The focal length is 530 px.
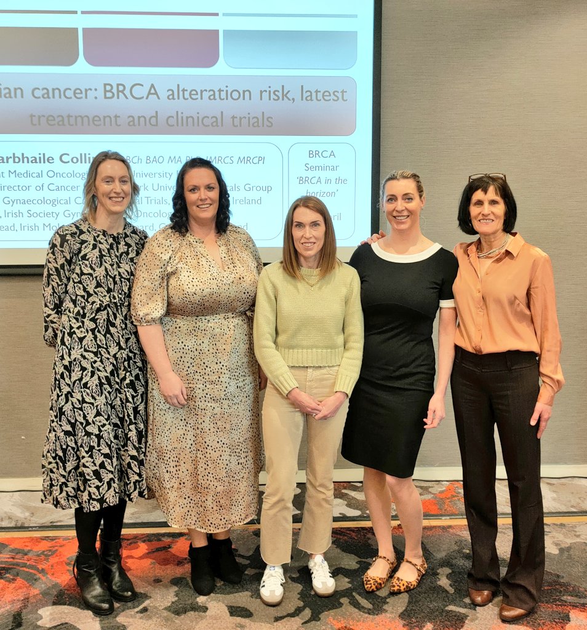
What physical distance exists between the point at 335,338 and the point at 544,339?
688mm

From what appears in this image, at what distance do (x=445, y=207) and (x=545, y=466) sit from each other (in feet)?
5.18

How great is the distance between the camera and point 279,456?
188 centimetres

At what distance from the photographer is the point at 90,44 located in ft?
8.48

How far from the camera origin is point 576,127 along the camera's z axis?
9.25 feet

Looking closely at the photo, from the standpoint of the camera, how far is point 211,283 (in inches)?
72.7

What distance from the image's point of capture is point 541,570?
184 cm

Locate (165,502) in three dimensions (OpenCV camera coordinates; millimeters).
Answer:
(-467, 682, 1944)

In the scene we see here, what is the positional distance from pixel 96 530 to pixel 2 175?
1778 mm

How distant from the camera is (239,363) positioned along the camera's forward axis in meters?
1.94

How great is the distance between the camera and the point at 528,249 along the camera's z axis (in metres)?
1.75

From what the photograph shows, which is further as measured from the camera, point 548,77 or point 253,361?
point 548,77

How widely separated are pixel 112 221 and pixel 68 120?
1062 mm

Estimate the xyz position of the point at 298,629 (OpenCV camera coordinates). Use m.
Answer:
(0.02, 1.04, 1.77)

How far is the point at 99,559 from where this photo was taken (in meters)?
1.97

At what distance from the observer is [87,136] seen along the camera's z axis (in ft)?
8.63

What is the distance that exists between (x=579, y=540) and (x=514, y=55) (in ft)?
7.75

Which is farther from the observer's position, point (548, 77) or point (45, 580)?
point (548, 77)

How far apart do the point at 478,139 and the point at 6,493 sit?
310 cm

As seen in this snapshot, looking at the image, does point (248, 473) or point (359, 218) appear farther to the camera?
point (359, 218)

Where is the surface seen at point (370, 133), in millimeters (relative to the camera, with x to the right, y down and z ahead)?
(395, -931, 2734)
